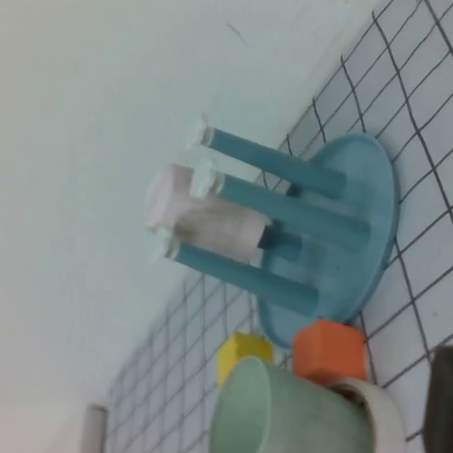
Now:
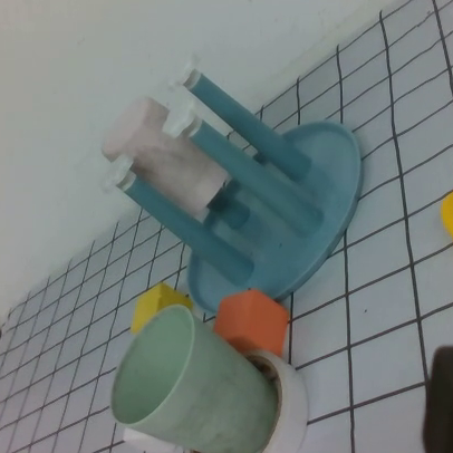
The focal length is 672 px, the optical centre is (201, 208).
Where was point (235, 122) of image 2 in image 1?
[261, 162]
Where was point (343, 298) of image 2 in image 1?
[410, 305]
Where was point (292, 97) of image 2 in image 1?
[313, 118]
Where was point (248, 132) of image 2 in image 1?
[275, 168]
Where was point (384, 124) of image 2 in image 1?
[404, 121]
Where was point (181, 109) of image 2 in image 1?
[202, 170]
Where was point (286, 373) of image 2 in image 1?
[372, 394]
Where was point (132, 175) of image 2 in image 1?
[176, 242]
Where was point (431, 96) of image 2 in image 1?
[441, 82]
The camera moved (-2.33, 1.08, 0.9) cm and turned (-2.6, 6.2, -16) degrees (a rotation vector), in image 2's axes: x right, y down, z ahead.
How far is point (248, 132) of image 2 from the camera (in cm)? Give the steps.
In image 1: (275, 168)
Lens distortion: small
Without the rotation = (275, 168) rotated by (2.6, -6.2, 16) degrees = (215, 150)
Disparity in x = 215 − 248 = -33 px
Pixels from centre = 215 − 201 = 14 px
Depth = (focal length × move right − pixels from centre × move ahead) / disparity = (672 × (-2.33) − 14 × 0.9) / (-33) = (-1565.76 − 12.6) / (-33) = -1578.36 / (-33) = 47.8 cm
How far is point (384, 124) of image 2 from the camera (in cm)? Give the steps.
In image 1: (404, 121)
Lens distortion: small
Without the rotation = (404, 121) rotated by (2.6, -6.2, 16) degrees = (348, 141)
Disparity in x = 348 − 384 = -36 px
Pixels from centre = 348 − 201 = 147 px
Depth = (focal length × move right − pixels from centre × move ahead) / disparity = (672 × (-2.33) − 147 × 0.9) / (-36) = (-1565.76 − 132.3) / (-36) = -1698.06 / (-36) = 47.2 cm
